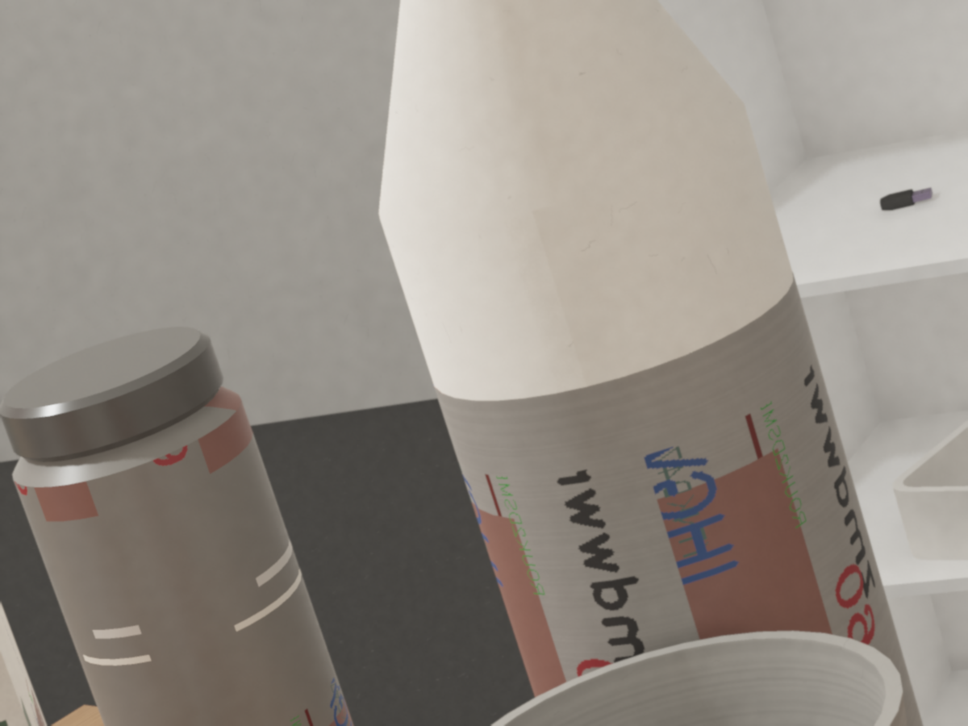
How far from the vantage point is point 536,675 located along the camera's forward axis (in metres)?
0.603

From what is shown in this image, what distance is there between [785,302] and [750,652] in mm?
70

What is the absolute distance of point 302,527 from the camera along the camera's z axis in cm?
307.4

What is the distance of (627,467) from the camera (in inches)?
22.29

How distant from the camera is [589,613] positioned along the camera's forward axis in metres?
0.580

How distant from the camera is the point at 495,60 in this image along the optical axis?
1.826 ft

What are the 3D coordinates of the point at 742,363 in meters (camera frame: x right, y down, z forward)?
(0.050, 0.000, 0.568)

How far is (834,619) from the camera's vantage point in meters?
0.586

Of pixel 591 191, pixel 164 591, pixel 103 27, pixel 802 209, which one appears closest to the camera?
pixel 591 191

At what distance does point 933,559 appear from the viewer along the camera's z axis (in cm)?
188.5

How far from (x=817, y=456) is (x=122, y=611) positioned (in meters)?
0.238

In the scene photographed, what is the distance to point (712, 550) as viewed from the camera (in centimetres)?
57.1

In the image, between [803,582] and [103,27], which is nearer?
[803,582]

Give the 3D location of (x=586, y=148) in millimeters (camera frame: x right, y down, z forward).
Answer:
(19, -40, 553)

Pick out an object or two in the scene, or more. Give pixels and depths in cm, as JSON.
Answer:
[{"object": "jar", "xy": [167, 539], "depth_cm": 74.9}]

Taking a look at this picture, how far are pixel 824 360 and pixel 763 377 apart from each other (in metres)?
1.536

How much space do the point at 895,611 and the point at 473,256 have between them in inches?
64.13

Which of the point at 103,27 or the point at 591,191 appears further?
the point at 103,27
